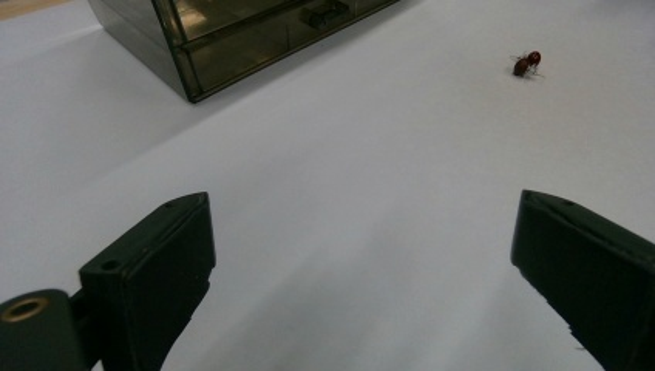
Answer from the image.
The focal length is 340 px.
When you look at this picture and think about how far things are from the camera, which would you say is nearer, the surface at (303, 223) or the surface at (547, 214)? the surface at (547, 214)
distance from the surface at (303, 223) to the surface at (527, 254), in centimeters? about 9.7 cm
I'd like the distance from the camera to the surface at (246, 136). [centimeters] about 19.3 cm
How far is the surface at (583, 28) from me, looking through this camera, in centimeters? about 28.0 cm
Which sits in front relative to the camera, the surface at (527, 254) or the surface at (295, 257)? the surface at (527, 254)
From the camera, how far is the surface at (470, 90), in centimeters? about 22.5 cm
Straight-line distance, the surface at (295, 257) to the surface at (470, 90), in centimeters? about 16.5 cm
